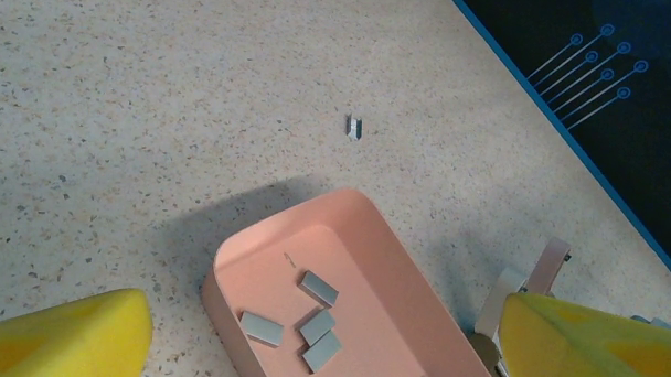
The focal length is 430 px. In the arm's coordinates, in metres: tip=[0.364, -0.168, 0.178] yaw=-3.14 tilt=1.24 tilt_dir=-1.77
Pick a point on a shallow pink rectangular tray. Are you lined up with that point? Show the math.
Shallow pink rectangular tray: pixel (397, 332)
Where the gripper would land if lowered straight down: below the image
Offset right in the image: about 0.155 m
Offset up in the image: about 0.071 m
Image right, in the arm's axes = (cos(yaw), sin(yaw)) = (cos(-3.14), sin(-3.14)) = (-1.000, -0.002)
Image up, in the arm's axes = (-sin(yaw), cos(yaw)) = (0.002, -1.000)
Move = offset right * image right + offset up * image up = 0.155 * (-1.000, -0.002) + 0.071 * (0.002, -1.000) = (-0.155, -0.071) m
New position = tip + move = (0.364, -0.168) + (-0.155, -0.071) = (0.209, -0.239) m
Length of the move = sqrt((-0.155)^2 + (-0.071)^2) = 0.170 m
Lined up (within 0.02 m)? 0.170 >= 0.02, so no
